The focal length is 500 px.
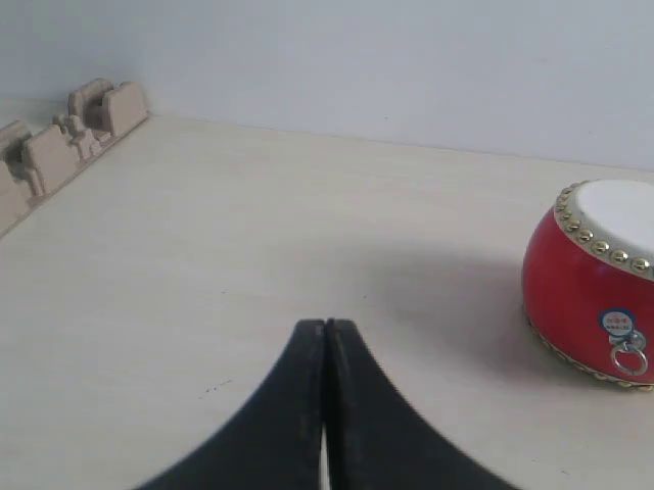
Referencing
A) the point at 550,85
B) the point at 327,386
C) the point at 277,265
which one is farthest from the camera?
the point at 550,85

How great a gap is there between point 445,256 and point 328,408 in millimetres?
383

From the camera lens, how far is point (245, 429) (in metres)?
0.072

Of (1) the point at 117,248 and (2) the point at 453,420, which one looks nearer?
(2) the point at 453,420

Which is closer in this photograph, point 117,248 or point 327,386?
point 327,386

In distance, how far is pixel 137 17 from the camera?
0.616 m

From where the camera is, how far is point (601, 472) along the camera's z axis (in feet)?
0.973

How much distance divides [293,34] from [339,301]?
1.154ft

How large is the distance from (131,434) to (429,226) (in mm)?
326

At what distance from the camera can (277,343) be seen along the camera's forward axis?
0.364 meters

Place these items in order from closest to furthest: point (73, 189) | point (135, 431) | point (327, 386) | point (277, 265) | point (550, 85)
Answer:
point (327, 386)
point (135, 431)
point (277, 265)
point (73, 189)
point (550, 85)

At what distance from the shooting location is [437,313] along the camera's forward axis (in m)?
0.400

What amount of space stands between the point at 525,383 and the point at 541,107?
15.13 inches

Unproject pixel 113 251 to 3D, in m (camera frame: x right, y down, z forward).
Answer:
(-0.185, 0.026, 0.443)

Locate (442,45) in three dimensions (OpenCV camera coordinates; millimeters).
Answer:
(137, -205, 586)

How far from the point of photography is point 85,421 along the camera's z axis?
1.001ft

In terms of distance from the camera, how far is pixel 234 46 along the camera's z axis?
62.0 cm

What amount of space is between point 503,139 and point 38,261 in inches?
21.01

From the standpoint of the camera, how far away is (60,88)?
0.689 m

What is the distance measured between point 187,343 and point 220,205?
0.619 feet

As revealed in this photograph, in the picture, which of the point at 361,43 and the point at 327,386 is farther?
the point at 361,43

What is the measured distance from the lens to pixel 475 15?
22.17 inches

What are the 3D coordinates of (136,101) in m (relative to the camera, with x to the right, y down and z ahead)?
(-0.242, -0.155, 0.649)
